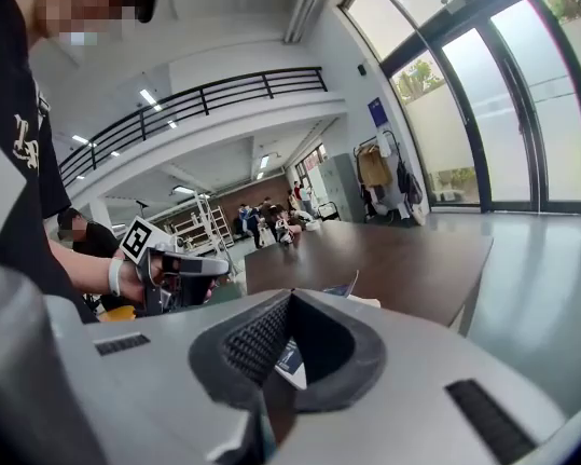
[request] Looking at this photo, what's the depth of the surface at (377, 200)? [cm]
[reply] 282 cm
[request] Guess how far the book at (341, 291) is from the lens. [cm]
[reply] 50 cm
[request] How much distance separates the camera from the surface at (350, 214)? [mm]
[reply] 3697 mm
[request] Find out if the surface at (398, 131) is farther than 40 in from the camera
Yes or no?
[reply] yes
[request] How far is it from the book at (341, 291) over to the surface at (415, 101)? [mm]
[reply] 3139 mm
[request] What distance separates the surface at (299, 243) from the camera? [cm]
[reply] 115 cm
